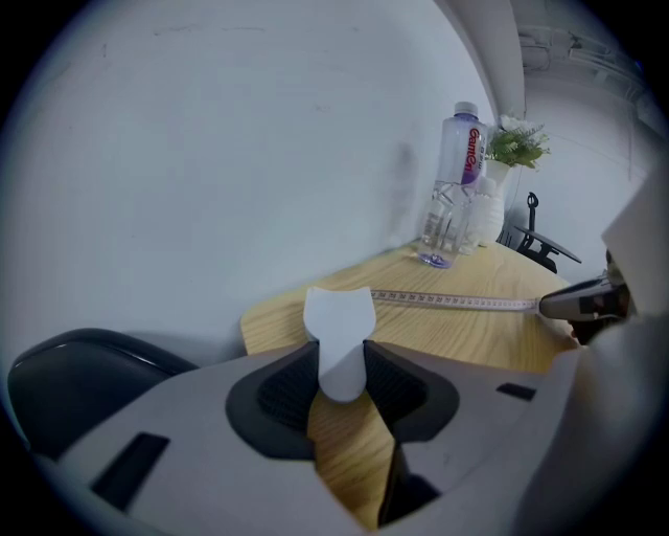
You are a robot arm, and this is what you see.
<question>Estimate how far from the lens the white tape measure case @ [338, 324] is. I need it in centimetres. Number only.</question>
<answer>10.6</answer>
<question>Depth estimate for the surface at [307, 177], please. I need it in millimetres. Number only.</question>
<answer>129</answer>
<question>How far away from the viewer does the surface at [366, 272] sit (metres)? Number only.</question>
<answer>0.194</answer>
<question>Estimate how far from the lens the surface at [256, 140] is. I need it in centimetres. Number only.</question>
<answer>9.2</answer>
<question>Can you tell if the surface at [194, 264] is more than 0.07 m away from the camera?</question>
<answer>yes</answer>
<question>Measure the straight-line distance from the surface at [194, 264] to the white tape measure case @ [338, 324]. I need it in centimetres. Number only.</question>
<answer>12.2</answer>
